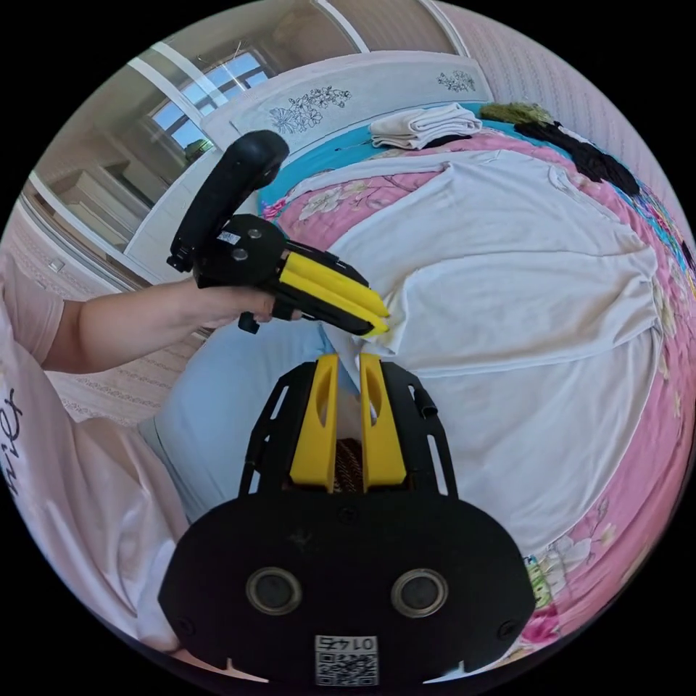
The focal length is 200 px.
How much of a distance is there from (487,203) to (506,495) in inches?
14.06

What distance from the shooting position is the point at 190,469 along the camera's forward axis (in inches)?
6.82

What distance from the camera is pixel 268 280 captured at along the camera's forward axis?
11.5cm

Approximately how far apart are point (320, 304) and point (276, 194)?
0.70m

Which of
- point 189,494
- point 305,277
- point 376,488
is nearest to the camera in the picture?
point 376,488

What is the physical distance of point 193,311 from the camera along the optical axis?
0.12m

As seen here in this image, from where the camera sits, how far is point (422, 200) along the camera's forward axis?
25.3 cm

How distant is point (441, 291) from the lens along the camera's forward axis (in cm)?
19.5

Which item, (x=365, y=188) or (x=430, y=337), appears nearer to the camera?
(x=430, y=337)

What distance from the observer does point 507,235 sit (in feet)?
0.59

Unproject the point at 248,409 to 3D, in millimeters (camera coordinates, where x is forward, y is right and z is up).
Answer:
(235, -129, -68)

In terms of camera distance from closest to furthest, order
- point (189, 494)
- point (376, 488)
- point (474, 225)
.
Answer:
point (376, 488) < point (189, 494) < point (474, 225)

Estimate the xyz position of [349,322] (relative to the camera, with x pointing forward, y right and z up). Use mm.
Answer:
(137, 0, 22)

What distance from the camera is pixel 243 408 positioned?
0.759 feet

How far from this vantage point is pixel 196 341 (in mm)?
1244

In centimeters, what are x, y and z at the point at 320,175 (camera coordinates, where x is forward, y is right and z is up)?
(45.6, -8.8, 52.7)

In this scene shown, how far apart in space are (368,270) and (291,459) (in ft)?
0.79

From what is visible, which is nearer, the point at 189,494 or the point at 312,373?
the point at 312,373

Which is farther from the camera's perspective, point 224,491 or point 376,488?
point 224,491

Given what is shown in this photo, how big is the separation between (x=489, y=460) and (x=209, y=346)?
0.34 meters

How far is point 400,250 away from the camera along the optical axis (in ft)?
0.78

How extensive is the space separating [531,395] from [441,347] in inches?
3.67

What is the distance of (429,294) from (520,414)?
144mm
